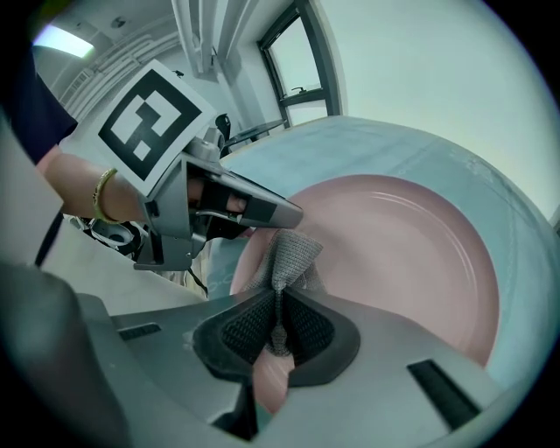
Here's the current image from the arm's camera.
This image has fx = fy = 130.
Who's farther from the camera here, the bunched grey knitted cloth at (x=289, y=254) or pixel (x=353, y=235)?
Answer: pixel (x=353, y=235)
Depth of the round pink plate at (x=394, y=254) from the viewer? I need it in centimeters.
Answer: 11.7
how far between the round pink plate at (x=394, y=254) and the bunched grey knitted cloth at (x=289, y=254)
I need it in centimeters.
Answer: 11.8
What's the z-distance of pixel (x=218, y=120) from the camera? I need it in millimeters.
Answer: 1624
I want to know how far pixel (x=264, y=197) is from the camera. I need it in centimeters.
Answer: 11.1
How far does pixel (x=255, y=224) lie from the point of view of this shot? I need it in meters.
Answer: 0.120
